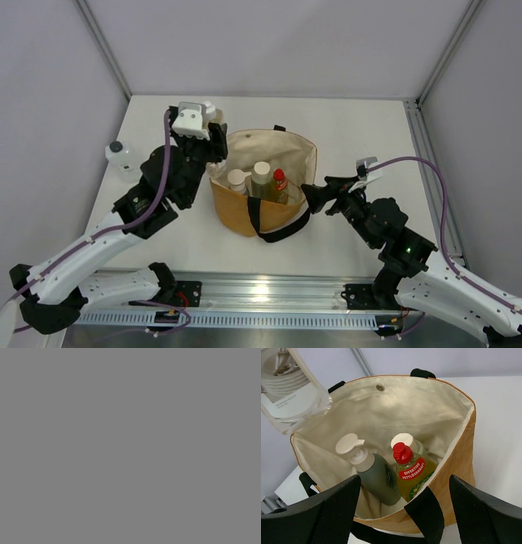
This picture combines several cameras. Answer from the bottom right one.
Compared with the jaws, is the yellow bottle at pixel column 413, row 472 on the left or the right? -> Right.
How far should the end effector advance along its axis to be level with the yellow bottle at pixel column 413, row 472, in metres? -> 0.074 metres.
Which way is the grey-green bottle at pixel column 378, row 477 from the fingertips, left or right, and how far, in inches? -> Left by 2.3 inches.
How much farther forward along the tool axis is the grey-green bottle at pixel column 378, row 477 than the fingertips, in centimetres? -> 11.8 centimetres.
